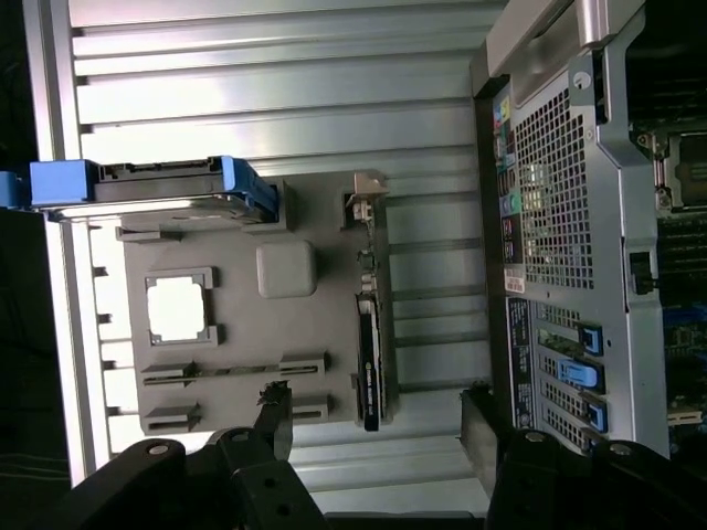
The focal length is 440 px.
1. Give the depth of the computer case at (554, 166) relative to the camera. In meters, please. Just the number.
0.260
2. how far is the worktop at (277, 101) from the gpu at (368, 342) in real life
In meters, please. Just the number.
0.216
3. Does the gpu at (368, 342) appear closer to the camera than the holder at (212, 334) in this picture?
yes
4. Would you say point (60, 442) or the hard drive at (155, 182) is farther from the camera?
point (60, 442)
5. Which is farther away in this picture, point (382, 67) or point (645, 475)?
point (382, 67)
